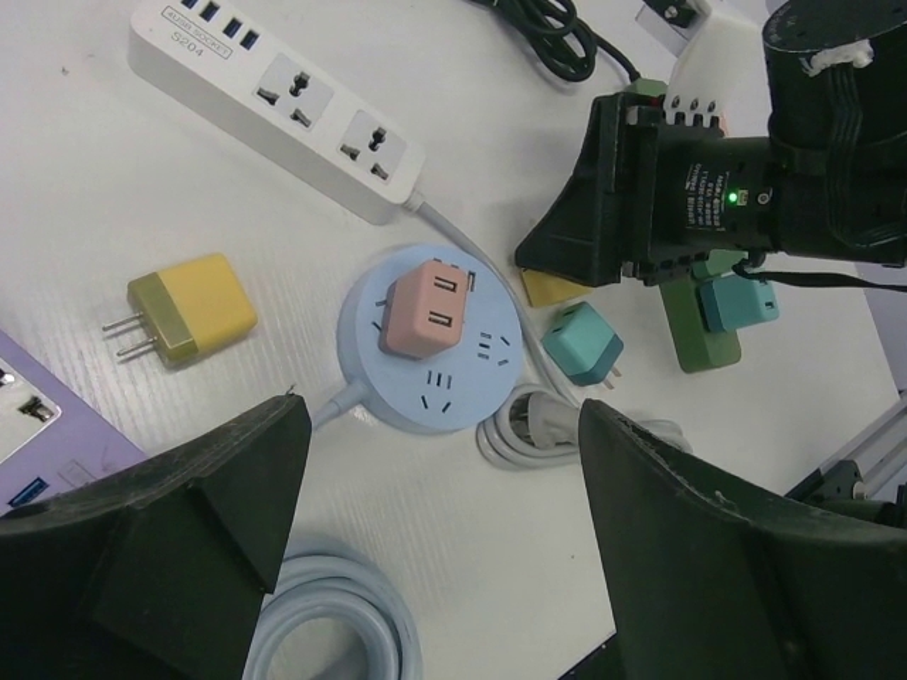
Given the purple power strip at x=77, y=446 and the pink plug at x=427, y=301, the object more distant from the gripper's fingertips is the purple power strip.
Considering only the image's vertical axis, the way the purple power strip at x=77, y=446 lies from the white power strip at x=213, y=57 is down.
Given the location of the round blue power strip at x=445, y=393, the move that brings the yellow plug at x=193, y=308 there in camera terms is 11.3 centimetres right, 4.3 centimetres down and 5.6 centimetres forward.
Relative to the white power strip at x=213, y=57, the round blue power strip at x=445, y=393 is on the right in the image.
